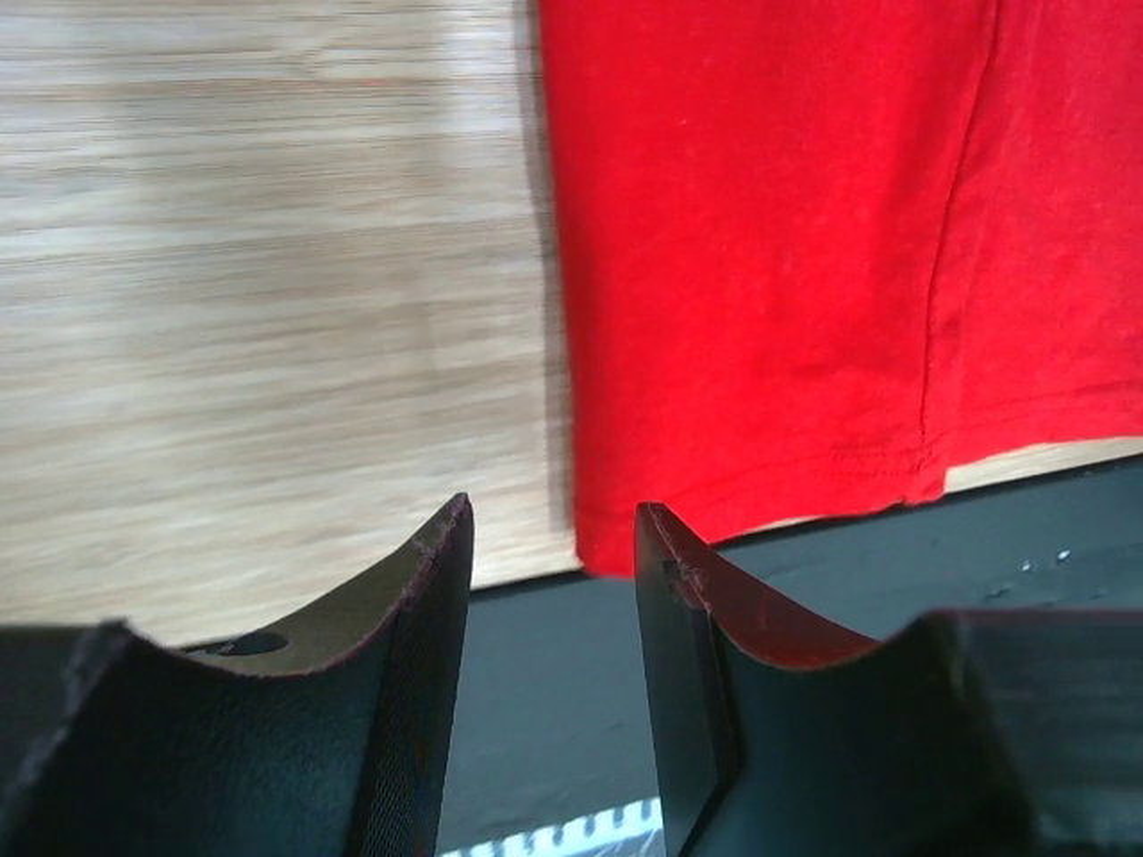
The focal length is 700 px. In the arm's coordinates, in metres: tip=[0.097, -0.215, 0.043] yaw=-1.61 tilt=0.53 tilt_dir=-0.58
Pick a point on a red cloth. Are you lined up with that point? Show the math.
Red cloth: at (850, 218)
Going straight down, the gripper lands at: (518, 447)
Offset right in the image ~ 0.086 m
Offset up in the image ~ 0.054 m
Image right, in the arm's axes = (cos(yaw), sin(yaw)) = (cos(-1.61), sin(-1.61)) = (-0.039, -0.999)
Image up, in the arm's axes = (-sin(yaw), cos(yaw)) = (0.999, -0.039)
Move = offset right * image right + offset up * image up = 0.086 * (-0.039, -0.999) + 0.054 * (0.999, -0.039) = (0.051, -0.088) m
Goal = tip + move = (0.097, -0.215) + (0.051, -0.088) = (0.148, -0.303) m
Distance to move = sqrt(0.051**2 + (-0.088)**2) = 0.102 m
Lined up (within 0.02 m)? 0.102 >= 0.02, so no
